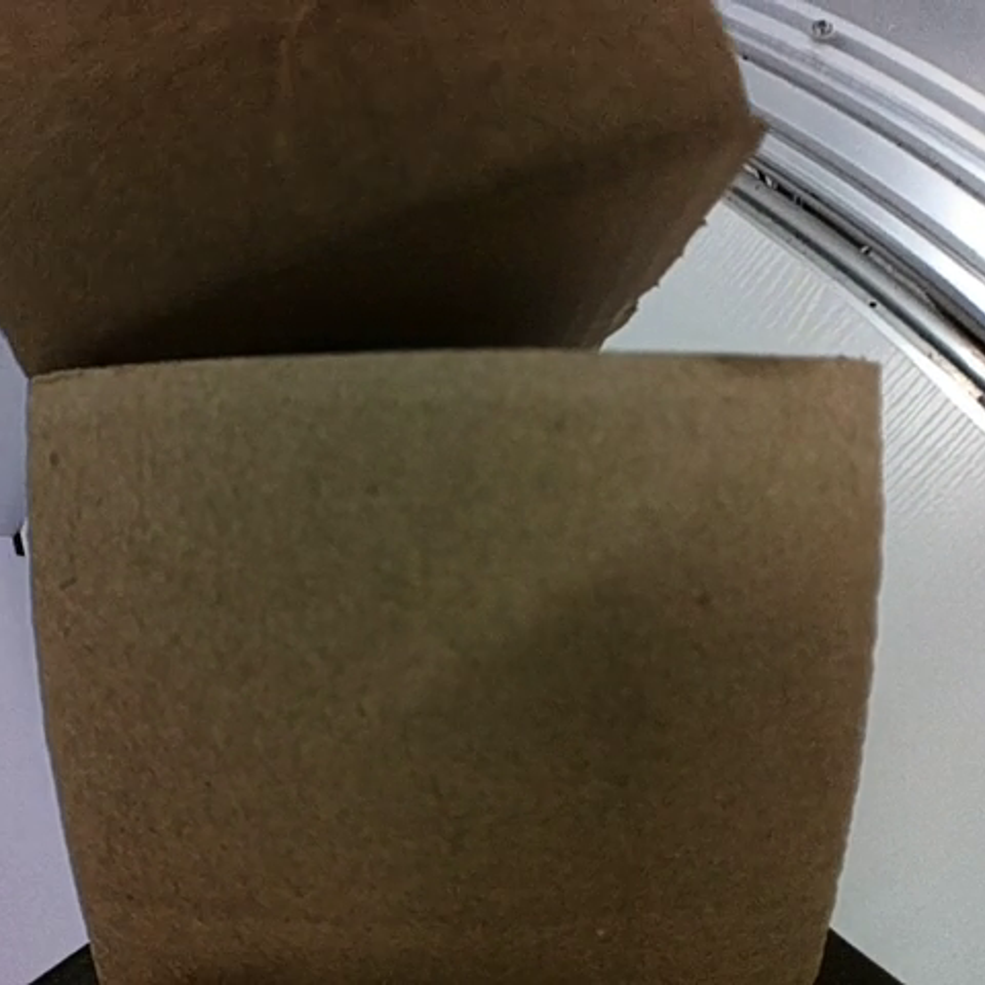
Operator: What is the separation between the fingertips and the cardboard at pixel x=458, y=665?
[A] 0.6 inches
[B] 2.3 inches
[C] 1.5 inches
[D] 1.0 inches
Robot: [B]
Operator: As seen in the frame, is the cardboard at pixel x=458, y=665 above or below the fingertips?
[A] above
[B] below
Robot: [A]
